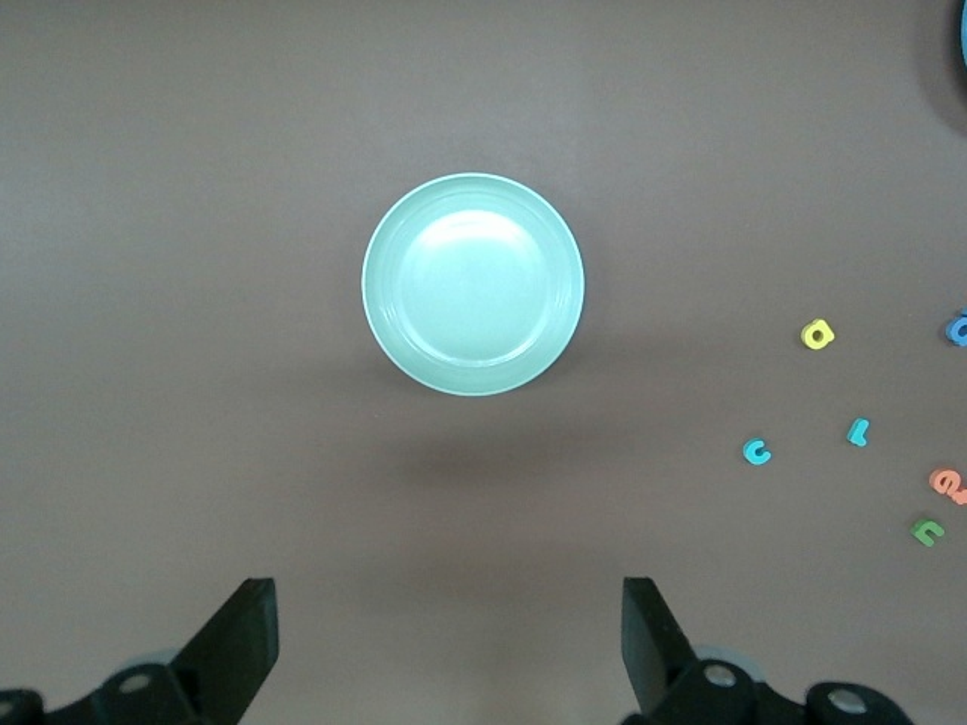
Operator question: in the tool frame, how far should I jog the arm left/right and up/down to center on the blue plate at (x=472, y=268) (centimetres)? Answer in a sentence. The in-plane displacement from the gripper axis to the blue plate at (x=472, y=268) amounts to 0.5 cm to the left and 12.1 cm up.
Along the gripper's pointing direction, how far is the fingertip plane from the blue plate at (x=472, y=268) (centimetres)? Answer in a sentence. In the pointing direction, the distance still to close between the jaws and the blue plate at (x=472, y=268) is 38.3 cm.
